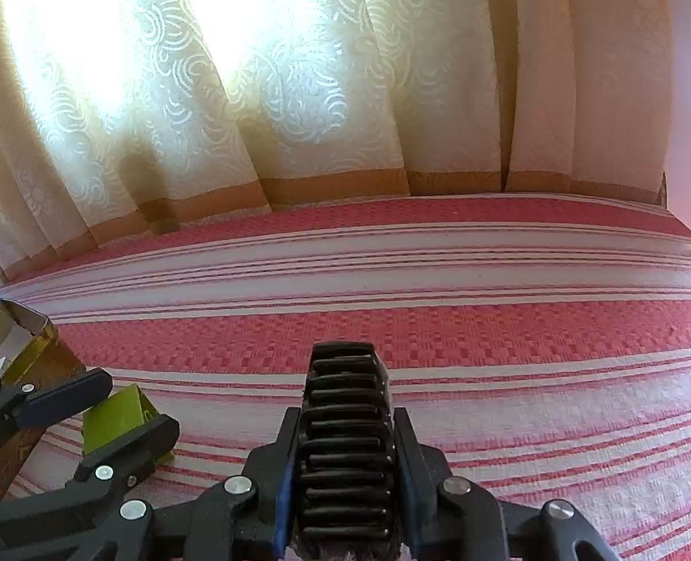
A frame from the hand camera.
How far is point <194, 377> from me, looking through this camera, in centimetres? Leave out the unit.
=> 19.2
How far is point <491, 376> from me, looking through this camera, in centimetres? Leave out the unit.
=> 16.5
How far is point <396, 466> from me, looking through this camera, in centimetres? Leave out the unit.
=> 8.3
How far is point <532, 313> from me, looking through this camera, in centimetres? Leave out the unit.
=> 19.9
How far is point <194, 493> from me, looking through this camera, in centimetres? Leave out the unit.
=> 13.0
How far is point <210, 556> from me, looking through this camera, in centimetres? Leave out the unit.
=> 4.7
